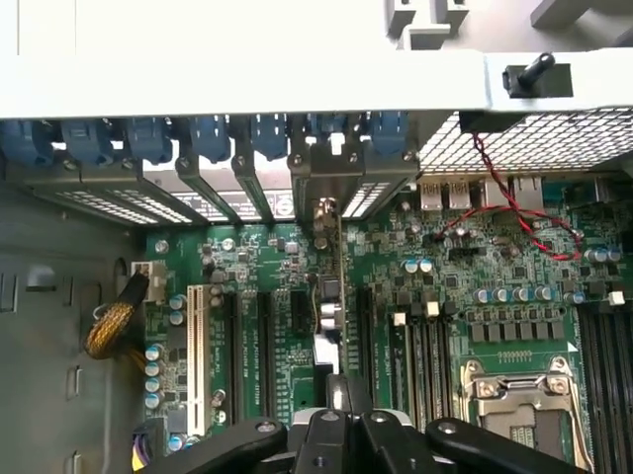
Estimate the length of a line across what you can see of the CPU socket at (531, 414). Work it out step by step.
Real span: about 6.5 cm
Edge pixels: (477, 417), (578, 412)
Span in pixels = sqrt((578 - 477)^2 + (417 - 412)^2) = 101 px
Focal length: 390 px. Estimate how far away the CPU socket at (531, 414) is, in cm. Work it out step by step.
Distance from the camera = focal length * real span / span in pixels = 390 * 6.5 / 101 = 25.1 cm
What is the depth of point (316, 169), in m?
0.143
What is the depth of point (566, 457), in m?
0.238
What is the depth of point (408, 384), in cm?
24.1
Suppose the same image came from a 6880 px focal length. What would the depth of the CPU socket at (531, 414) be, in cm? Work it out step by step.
Distance from the camera = focal length * real span / span in pixels = 6880 * 6.5 / 101 = 442.8 cm
